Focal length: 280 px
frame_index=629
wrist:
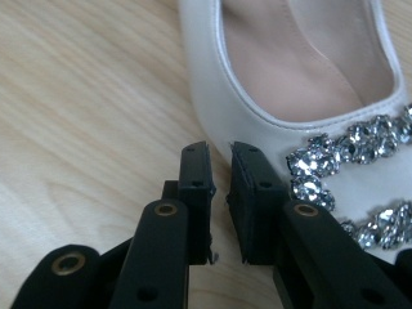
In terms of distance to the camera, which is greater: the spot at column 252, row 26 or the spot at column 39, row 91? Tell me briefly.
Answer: The spot at column 252, row 26.
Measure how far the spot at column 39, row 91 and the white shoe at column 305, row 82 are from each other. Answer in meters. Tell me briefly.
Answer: About 0.134 m, straight-line.
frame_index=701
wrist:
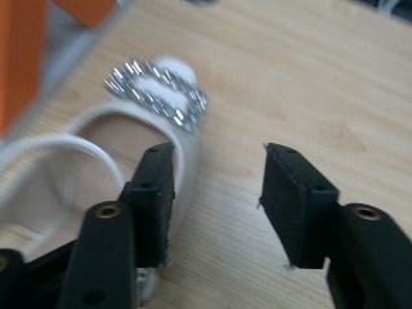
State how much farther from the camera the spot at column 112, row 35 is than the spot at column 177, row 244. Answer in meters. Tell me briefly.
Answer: Roughly 0.062 m.
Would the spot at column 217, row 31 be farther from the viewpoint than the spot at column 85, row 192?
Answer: Yes
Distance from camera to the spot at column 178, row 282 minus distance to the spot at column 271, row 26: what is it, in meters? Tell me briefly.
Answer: -0.112 m.
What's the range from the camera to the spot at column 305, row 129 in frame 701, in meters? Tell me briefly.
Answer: That's 0.222 m.
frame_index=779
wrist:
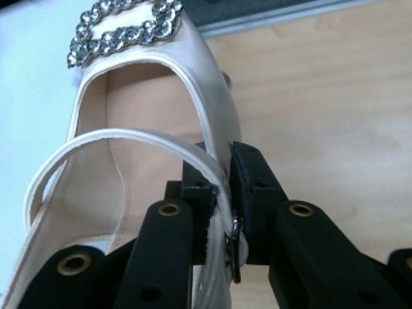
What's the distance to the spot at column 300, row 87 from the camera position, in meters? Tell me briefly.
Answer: Its depth is about 0.328 m.
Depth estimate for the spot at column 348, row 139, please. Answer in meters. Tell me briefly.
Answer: Its depth is about 0.290 m.
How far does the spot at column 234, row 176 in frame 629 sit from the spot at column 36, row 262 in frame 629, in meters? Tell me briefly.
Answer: Straight line: 0.088 m.
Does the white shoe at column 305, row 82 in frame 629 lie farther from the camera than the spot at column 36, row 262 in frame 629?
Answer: Yes
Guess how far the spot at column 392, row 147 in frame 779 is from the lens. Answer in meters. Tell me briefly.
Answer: Its depth is about 0.275 m.
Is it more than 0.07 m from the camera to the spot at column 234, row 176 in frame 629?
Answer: Yes
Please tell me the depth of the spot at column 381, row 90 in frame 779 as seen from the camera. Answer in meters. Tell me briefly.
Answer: It's roughly 0.298 m from the lens.
